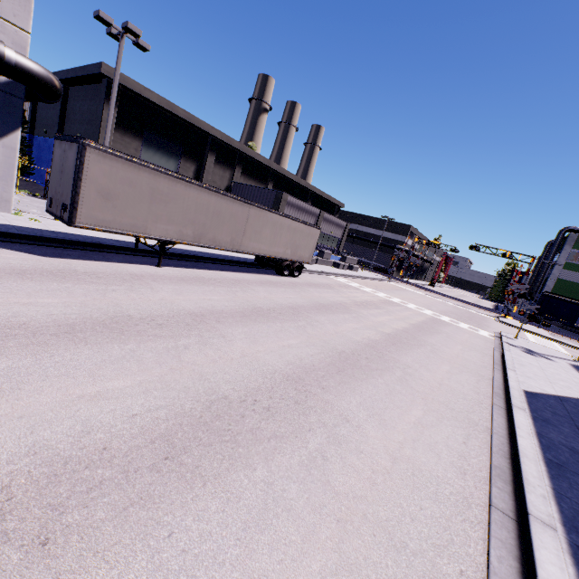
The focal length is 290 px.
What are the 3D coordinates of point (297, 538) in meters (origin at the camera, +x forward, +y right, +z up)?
(3.17, 0.08, -2.73)

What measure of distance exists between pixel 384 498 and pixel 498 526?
1641mm

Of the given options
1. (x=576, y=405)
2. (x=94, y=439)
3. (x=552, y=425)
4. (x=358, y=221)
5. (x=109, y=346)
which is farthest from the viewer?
(x=358, y=221)

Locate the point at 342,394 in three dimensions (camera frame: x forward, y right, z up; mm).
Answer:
(6547, 1197, -2383)

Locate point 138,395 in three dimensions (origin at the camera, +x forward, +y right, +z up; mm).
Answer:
(4605, -2396, -1691)

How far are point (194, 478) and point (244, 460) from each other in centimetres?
72

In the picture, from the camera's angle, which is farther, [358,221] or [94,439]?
[358,221]

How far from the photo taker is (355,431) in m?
5.36

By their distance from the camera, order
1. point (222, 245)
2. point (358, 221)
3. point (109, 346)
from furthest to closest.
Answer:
1. point (358, 221)
2. point (222, 245)
3. point (109, 346)

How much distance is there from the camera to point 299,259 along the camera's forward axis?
68.1 feet

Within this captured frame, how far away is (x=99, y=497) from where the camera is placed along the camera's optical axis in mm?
2996

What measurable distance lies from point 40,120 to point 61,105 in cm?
840

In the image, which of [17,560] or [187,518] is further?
[187,518]

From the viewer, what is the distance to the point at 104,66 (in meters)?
21.3

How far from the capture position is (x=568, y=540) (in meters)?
3.94

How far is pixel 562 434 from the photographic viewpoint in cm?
731

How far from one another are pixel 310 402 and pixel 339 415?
62 centimetres

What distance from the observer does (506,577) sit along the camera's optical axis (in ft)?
11.1

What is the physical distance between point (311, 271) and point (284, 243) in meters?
8.92

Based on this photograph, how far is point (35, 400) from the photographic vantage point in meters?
3.94

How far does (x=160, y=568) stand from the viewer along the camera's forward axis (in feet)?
8.45

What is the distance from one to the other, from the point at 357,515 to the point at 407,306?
74.4 feet

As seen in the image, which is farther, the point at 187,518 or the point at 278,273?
the point at 278,273
